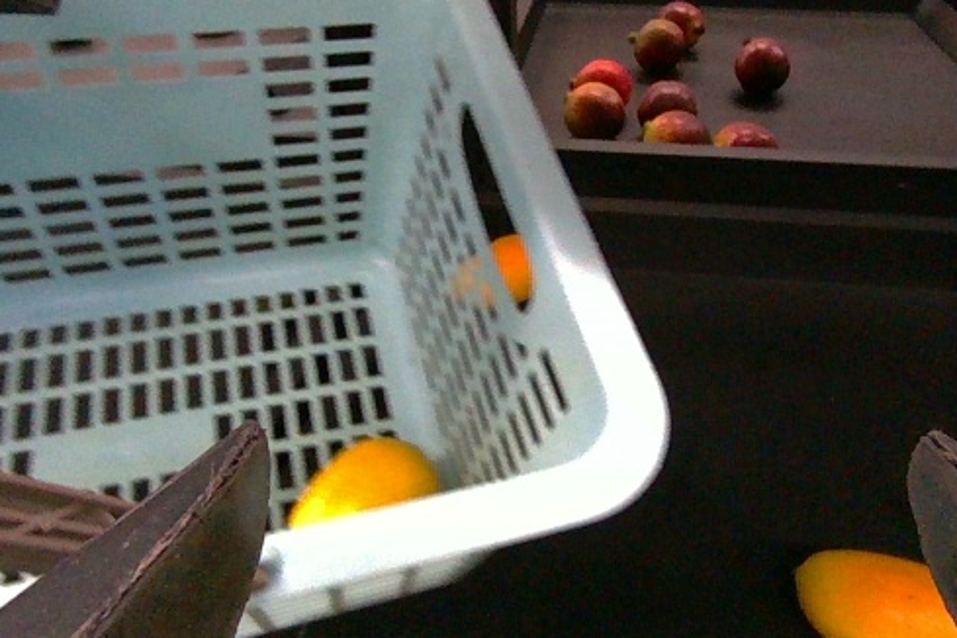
- Which appears later when sweeping across the photo from right to left, the lemon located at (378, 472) or the small bright-yellow oval fruit located at (862, 623)?
A) the lemon B) the small bright-yellow oval fruit
- A
- If the arm is centered on the small bright-yellow oval fruit located at (862, 623) and needs to be centered on the lemon, does it move left or right in the camera view?
A) right B) left
- B
